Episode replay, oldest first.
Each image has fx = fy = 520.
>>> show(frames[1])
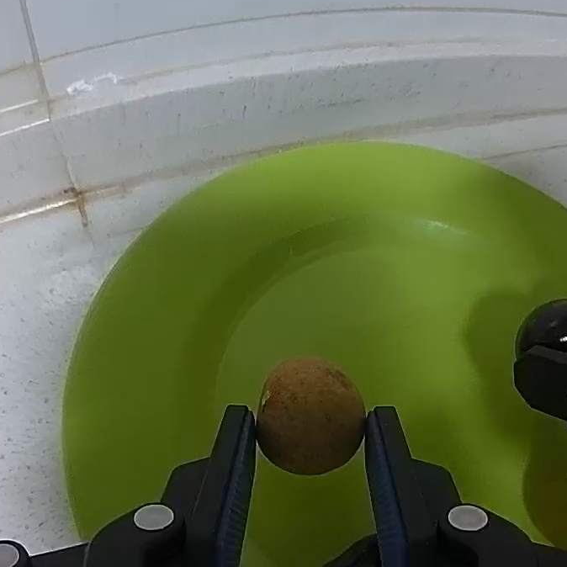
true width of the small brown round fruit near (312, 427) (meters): 0.025
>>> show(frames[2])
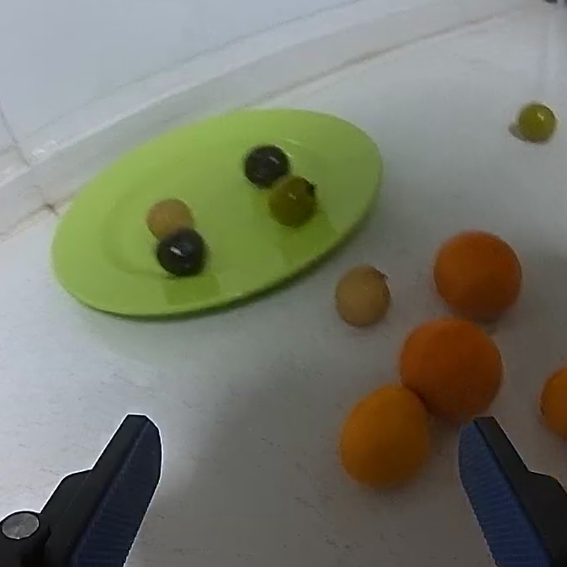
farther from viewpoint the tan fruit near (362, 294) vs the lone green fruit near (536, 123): lone green fruit
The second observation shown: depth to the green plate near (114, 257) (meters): 0.301
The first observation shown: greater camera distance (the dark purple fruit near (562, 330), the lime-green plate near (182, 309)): lime-green plate
